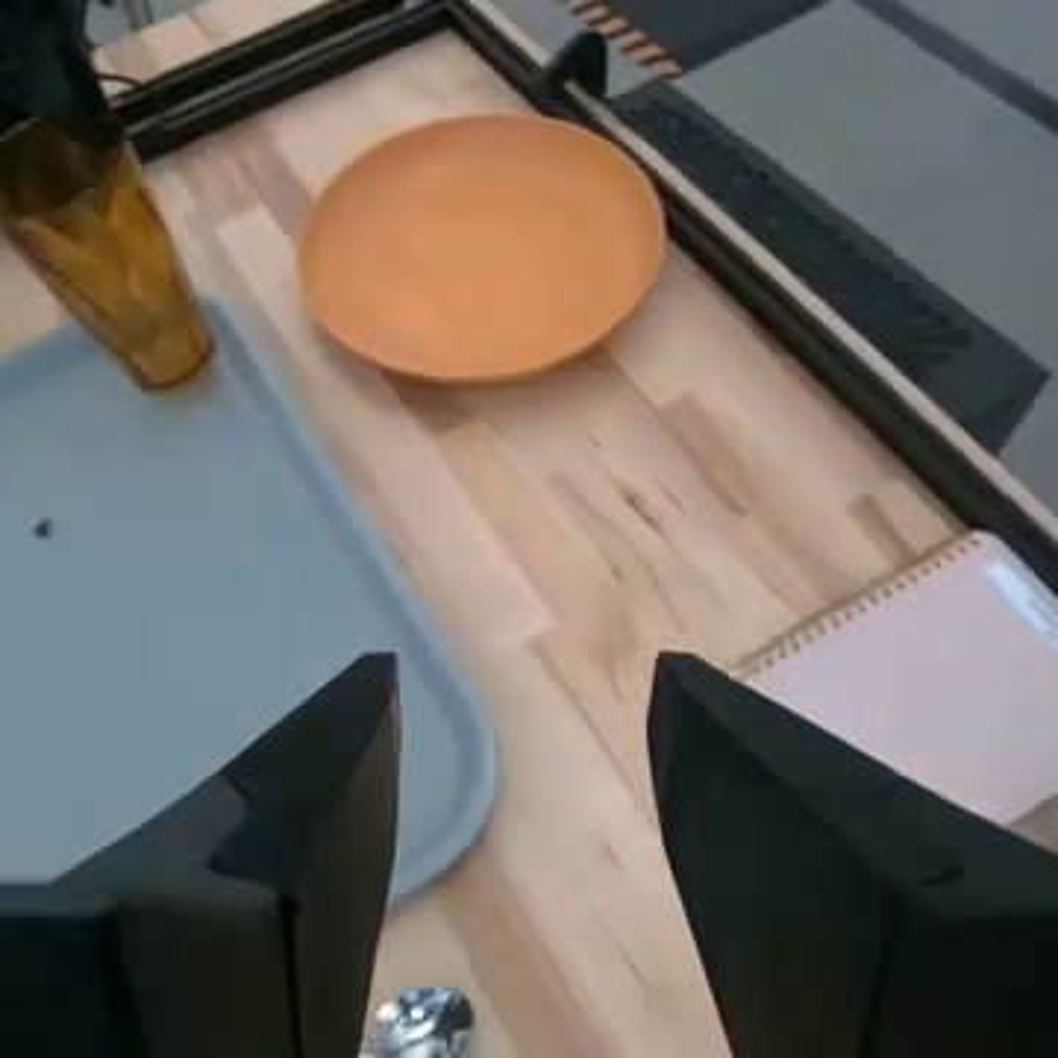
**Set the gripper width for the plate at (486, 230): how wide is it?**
I'd say 249mm.

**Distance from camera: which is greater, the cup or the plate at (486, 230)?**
Probably the plate.

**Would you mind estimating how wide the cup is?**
74mm or so.

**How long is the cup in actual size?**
170mm end to end.

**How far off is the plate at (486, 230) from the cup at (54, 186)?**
Around 301mm, point to point.

